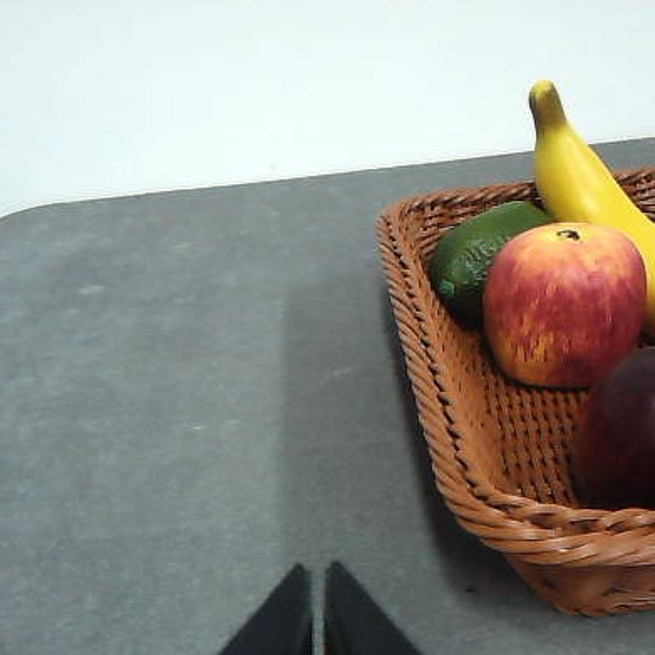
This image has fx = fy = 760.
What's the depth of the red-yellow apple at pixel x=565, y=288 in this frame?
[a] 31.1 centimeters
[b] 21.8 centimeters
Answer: a
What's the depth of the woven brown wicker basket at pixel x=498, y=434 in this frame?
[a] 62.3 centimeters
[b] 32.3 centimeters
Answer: b
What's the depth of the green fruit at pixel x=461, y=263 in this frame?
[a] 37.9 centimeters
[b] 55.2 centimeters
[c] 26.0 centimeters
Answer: a
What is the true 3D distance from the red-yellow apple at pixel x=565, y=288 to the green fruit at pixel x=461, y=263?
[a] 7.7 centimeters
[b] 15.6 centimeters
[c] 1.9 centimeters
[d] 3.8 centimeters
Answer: a
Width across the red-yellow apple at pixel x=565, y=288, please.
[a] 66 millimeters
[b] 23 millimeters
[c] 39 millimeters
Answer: a
